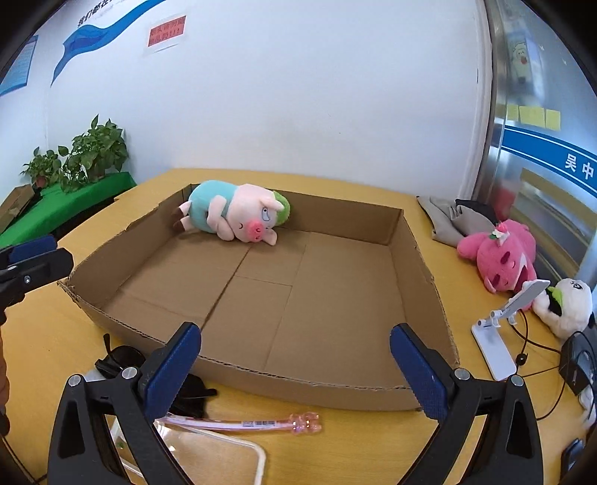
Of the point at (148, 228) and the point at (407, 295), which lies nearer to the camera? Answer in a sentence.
Between the point at (407, 295) and the point at (148, 228), the nearer to the camera turns out to be the point at (407, 295).
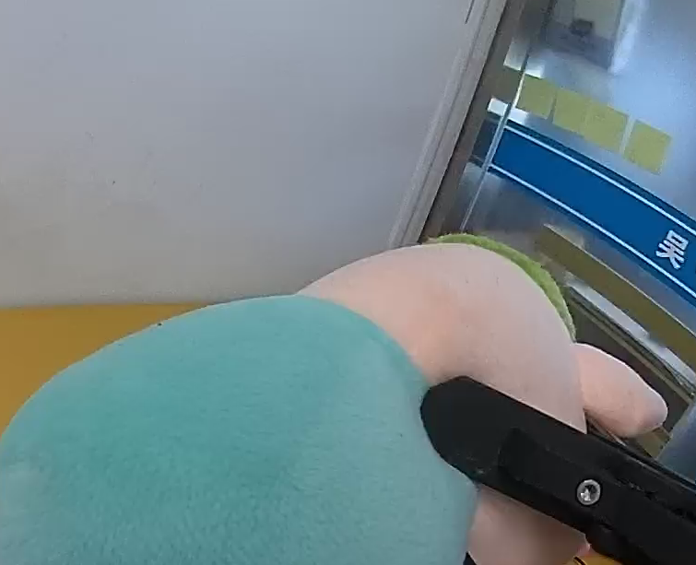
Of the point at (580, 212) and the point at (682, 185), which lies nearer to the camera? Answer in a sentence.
Between the point at (682, 185) and the point at (580, 212), the nearer to the camera turns out to be the point at (682, 185).
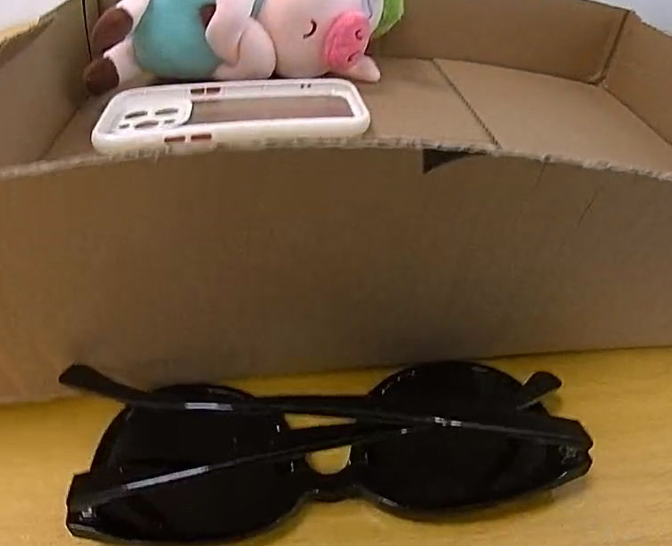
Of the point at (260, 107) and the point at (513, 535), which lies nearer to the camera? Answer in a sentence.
Between the point at (513, 535) and the point at (260, 107), the nearer to the camera turns out to be the point at (513, 535).
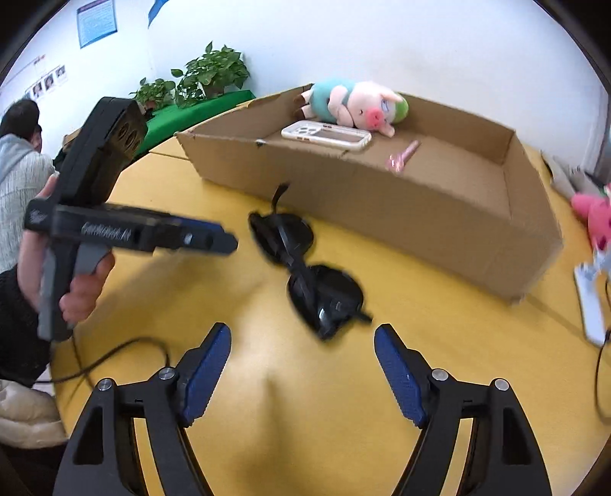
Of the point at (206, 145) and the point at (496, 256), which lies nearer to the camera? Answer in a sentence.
Between the point at (496, 256) and the point at (206, 145), the nearer to the camera turns out to be the point at (496, 256).
